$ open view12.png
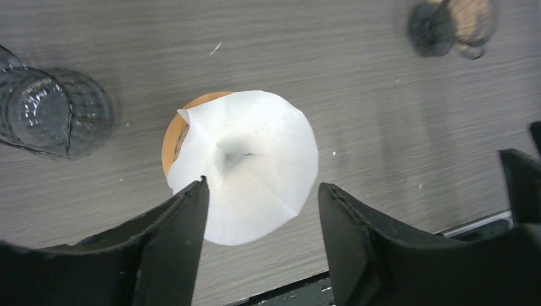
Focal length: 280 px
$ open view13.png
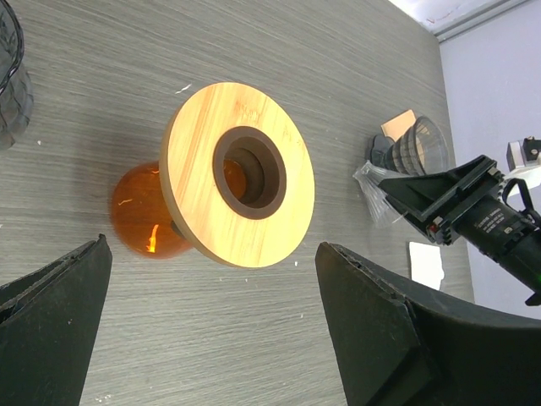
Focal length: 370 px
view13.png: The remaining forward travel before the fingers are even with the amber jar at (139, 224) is 9.3 cm.
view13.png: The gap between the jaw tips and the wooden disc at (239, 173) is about 11.8 cm.
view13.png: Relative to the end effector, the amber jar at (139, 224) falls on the left.
